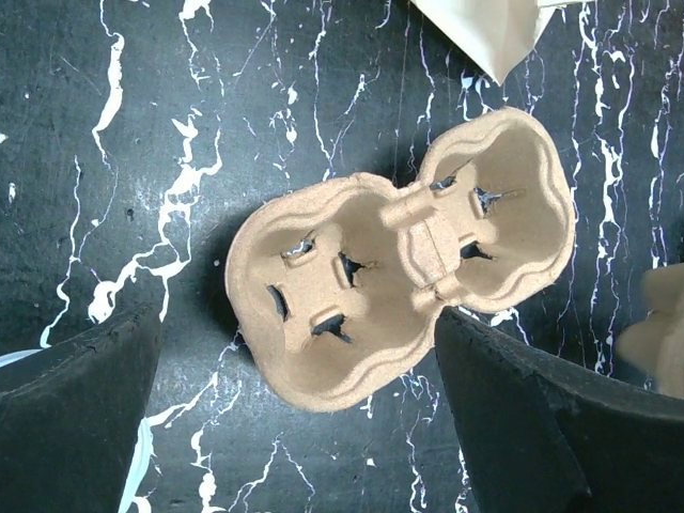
Seen from the camera, the surface at (228, 26) lies at a depth of 24 centimeters.
The surface at (248, 234) sits 20 centimeters from the camera.
Out of the surface at (238, 183) and the surface at (583, 394), the one further from the camera is the surface at (238, 183).
The depth at the surface at (477, 91) is 31 centimeters.
In camera coordinates, the surface at (159, 371) has a depth of 22 centimeters.
